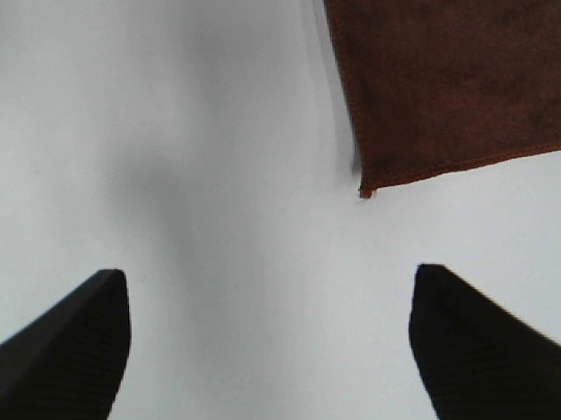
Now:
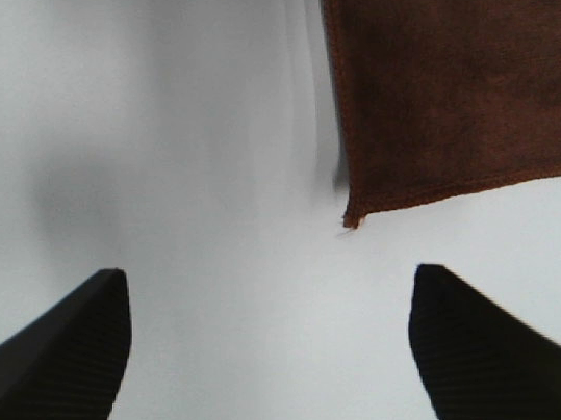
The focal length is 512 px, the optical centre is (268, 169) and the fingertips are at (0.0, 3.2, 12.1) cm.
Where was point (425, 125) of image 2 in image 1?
[417, 120]
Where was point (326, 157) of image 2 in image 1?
[343, 149]
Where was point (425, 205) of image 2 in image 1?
[422, 180]
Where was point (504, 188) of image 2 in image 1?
[487, 167]
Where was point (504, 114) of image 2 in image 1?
[478, 109]
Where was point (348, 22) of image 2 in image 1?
[351, 49]
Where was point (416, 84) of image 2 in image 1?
[406, 90]
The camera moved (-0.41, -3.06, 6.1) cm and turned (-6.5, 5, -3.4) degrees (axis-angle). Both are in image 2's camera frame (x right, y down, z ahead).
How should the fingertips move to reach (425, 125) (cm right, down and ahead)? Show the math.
Same point in image 1: (417, 120)
Lens distortion: small
Corrected for the turn = (417, 120) rotated by (6.5, -5, 3.4) degrees = (376, 70)
Disparity in y = 70 - 125 = -55 px
Pixels from centre = 70 - 169 = -99 px
Depth = (focal length * move down - pixels from centre * move ahead) / disparity = (512 * (-3.06) - (-99) * 6.1) / (-55) = (-1566.72 - (-603.9)) / (-55) = -962.82 / (-55) = 17.5 cm
Right of the camera = (x - centre x) * depth / focal length = (425 - 268) * 17.5 / 512 = 5.4 cm
Down from the camera = (y - centre y) * depth / focal length = (125 - 169) * 17.5 / 512 = -1.5 cm
From the fingertips = (right, down, depth) - fingertips = (5.4, -1.5, 17.5) - (0.0, 3.2, 12.1) = (5.4, -4.7, 5.4) cm
Between the fingers? no
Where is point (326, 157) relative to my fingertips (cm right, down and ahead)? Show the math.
Same point in image 1: (343, 149)
Lens distortion: small
Corrected for the turn = (343, 149) rotated by (6.5, -5, 3.4) degrees = (301, 94)
Disparity in y = 94 - 157 = -63 px
Pixels from centre = 94 - 169 = -75 px
Depth = (focal length * move down - pixels from centre * move ahead) / disparity = (512 * (-3.06) - (-75) * 6.1) / (-63) = (-1566.72 - (-457.5)) / (-63) = -1109.22 / (-63) = 17.6 cm
Right of the camera = (x - centre x) * depth / focal length = (326 - 268) * 17.6 / 512 = 2.0 cm
Down from the camera = (y - centre y) * depth / focal length = (157 - 169) * 17.6 / 512 = -0.4 cm
From the fingertips = (right, down, depth) - fingertips = (2.0, -0.4, 17.6) - (0.0, 3.2, 12.1) = (2.0, -3.6, 5.5) cm
Between the fingers? no
